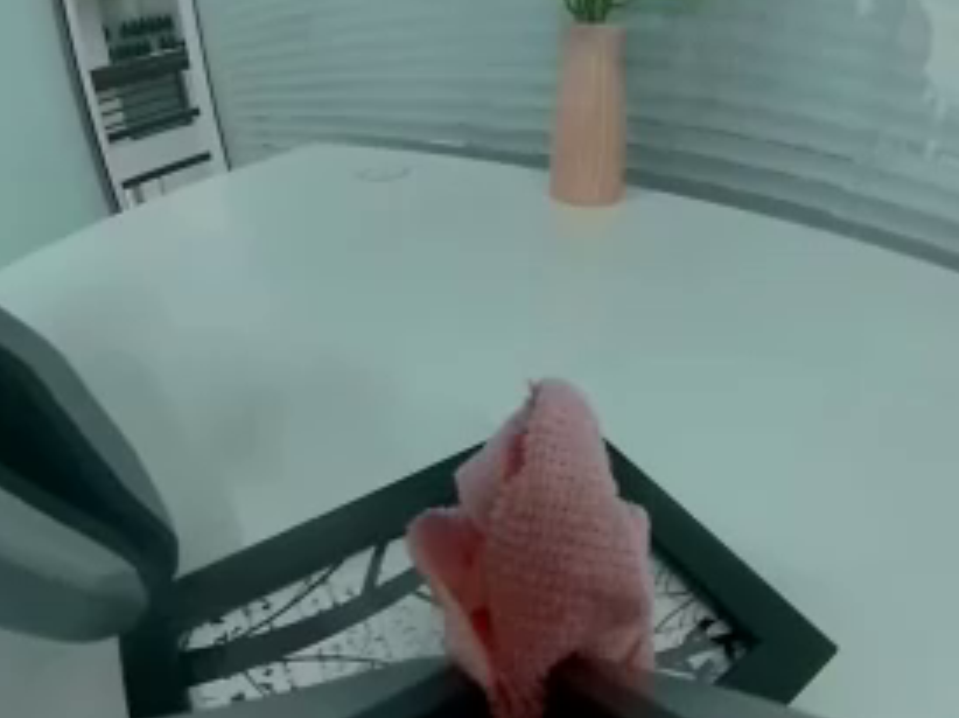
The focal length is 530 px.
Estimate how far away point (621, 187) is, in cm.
37.2
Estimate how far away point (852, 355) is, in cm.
22.2
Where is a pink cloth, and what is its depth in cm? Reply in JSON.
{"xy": [533, 572], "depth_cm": 10.1}
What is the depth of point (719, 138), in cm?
36.9
